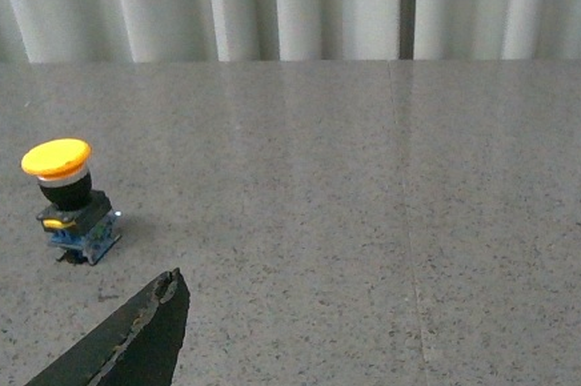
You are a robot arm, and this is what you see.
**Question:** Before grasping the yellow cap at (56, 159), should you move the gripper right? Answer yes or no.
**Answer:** No.

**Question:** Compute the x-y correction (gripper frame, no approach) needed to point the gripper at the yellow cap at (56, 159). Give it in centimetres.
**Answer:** Left 18.2 cm, then down 8.7 cm.

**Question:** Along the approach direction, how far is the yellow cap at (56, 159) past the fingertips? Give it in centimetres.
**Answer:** Around 20.2 cm.

